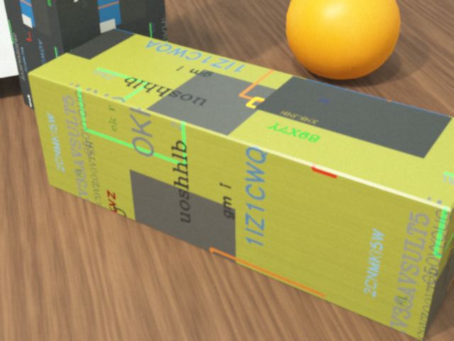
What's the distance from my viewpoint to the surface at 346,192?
0.263 metres.

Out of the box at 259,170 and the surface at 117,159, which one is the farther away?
The surface at 117,159.

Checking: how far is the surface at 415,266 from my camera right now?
0.262 metres.

